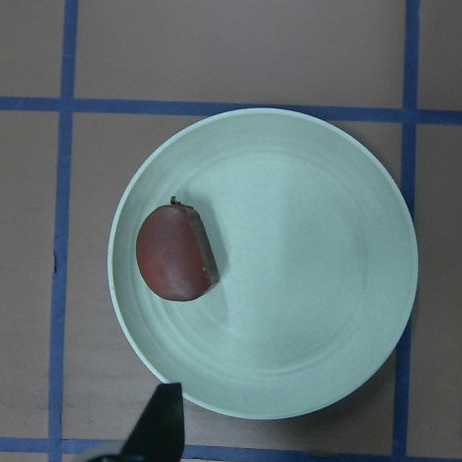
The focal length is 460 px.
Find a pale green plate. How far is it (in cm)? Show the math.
Position in the image: (305, 216)
Opposite edges: (262, 108), (262, 418)
Size in pixels = 418 - 108 = 310 px
Real size ≈ 20.1 cm
Depth = focal length · real size / size in pixels = 460 · 20.1 / 310 = 29.8 cm
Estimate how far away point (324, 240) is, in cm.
31.9
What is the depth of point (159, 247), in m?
0.281
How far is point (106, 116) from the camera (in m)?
0.325
